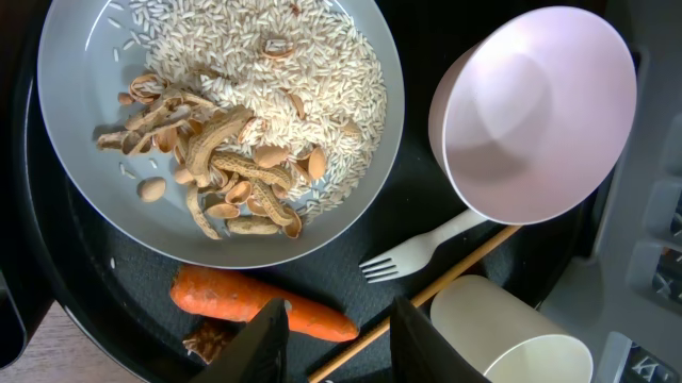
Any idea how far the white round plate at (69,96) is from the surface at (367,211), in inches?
7.1in

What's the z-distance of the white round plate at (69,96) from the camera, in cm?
17.4cm

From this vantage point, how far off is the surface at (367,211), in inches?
9.5in

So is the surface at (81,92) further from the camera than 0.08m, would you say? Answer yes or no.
Yes

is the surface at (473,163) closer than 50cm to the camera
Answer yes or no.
Yes

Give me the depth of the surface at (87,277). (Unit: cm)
21.2cm

